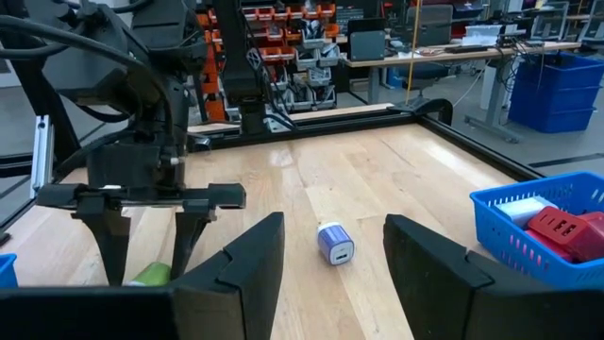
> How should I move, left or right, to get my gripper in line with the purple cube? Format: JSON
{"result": "right"}
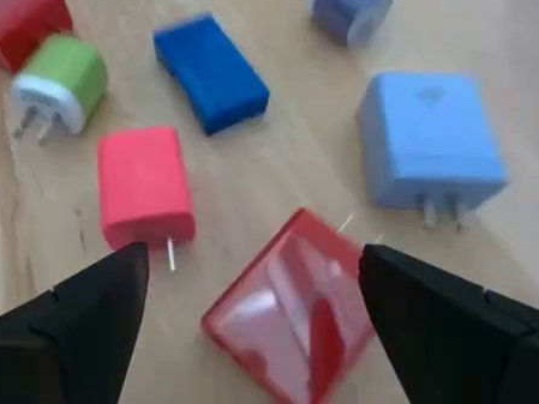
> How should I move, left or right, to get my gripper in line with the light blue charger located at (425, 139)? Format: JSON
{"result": "right"}
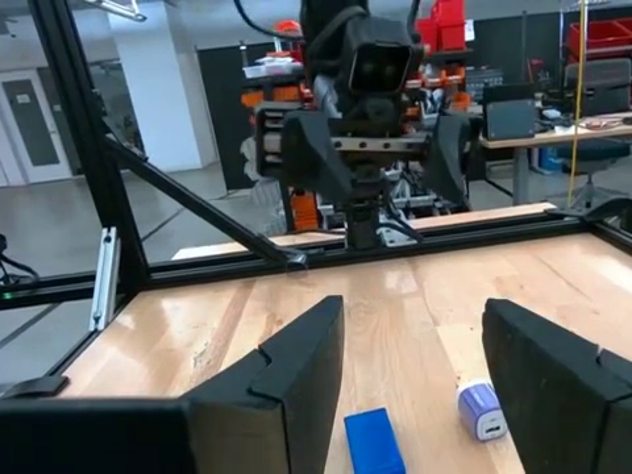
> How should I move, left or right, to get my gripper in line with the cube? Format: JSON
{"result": "right"}
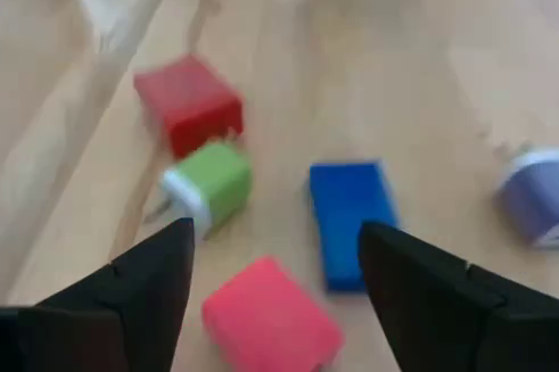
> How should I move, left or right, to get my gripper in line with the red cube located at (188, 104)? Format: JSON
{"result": "left"}
